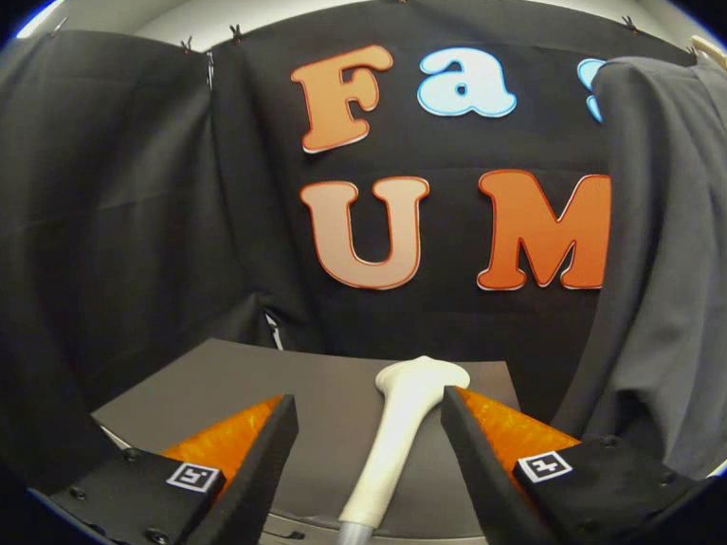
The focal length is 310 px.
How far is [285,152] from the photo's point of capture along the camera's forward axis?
84.2cm

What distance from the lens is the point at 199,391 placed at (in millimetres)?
378

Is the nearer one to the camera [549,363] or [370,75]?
[370,75]

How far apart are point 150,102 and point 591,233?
128.1cm

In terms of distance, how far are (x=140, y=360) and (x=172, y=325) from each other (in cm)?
14.5

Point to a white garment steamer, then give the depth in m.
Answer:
[398, 434], 0.264 m

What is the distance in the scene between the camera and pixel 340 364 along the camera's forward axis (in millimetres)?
458

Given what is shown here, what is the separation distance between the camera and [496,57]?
583 mm

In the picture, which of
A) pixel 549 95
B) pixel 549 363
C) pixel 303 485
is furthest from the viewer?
pixel 549 363

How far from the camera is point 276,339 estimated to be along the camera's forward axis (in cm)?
107.0

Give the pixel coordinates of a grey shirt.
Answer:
[688,278]

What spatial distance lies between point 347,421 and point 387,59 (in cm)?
95.7

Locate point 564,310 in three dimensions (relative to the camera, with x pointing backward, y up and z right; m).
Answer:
(-0.720, -0.120, 0.552)

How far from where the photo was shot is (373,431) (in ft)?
0.991

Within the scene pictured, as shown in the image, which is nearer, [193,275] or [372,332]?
[193,275]

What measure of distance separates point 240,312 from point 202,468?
0.930 metres

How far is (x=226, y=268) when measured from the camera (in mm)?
885

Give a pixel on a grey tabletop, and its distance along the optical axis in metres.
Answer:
(225, 378), 0.417 metres

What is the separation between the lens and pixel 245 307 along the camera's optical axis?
947 millimetres

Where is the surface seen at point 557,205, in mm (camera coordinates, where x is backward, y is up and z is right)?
(-667, 197, 498)
